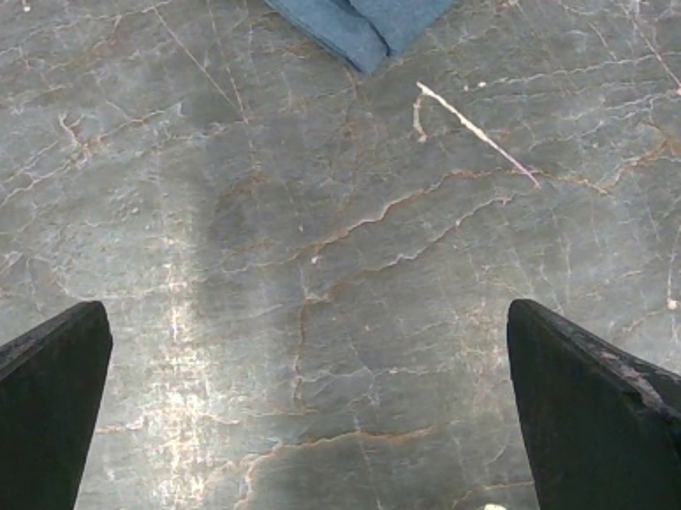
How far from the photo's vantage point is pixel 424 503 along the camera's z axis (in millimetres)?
305

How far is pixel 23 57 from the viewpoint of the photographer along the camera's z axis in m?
0.275

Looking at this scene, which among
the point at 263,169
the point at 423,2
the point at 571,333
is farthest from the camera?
the point at 263,169

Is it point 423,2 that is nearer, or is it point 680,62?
point 423,2

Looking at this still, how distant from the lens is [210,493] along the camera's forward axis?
0.296 meters

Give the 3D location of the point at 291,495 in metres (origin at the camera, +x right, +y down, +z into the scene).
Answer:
(-0.021, 0.103, 0.299)

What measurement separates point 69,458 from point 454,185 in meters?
0.209

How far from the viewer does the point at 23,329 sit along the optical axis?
0.283 meters

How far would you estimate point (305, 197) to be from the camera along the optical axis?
290 mm

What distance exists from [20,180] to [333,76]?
13.8cm

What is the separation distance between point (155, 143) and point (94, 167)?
2.8 cm

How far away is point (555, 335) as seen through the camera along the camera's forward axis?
12.1 centimetres

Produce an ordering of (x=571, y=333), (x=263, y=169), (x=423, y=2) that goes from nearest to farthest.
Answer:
(x=571, y=333)
(x=423, y=2)
(x=263, y=169)

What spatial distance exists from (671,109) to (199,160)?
0.206m

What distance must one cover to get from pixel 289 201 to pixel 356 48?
0.069 m

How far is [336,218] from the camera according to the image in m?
0.292

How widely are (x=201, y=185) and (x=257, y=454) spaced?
0.384ft

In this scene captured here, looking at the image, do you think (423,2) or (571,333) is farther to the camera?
(423,2)

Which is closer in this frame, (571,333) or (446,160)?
(571,333)

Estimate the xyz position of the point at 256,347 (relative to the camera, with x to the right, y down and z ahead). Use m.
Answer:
(-0.036, 0.039, 0.293)

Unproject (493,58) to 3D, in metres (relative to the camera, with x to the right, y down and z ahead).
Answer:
(0.065, -0.084, 0.293)

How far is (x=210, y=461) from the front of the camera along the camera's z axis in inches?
11.60

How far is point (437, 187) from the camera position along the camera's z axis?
0.295 meters
